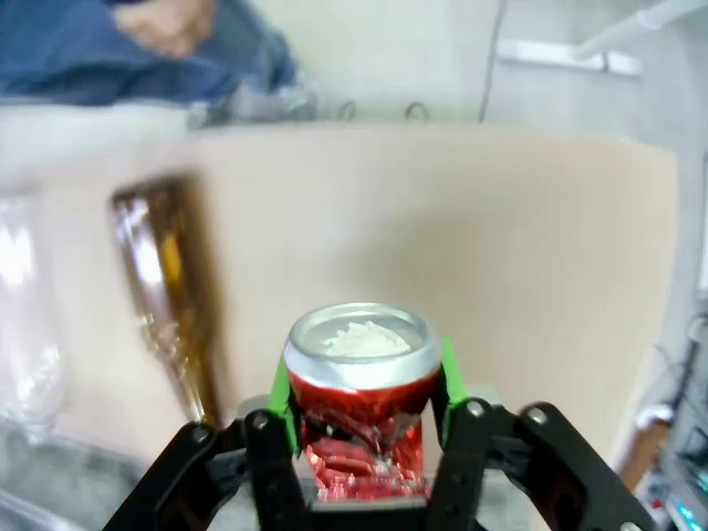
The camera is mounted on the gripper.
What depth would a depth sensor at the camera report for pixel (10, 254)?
29.1 centimeters

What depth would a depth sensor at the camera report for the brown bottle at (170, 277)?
22.8 centimeters

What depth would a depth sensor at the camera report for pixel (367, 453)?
11.7 centimeters

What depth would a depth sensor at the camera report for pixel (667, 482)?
109.3 centimeters

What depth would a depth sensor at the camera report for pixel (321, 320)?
13.6 centimeters

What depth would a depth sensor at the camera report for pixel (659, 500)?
114.9 centimeters

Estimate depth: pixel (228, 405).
30.4 centimeters

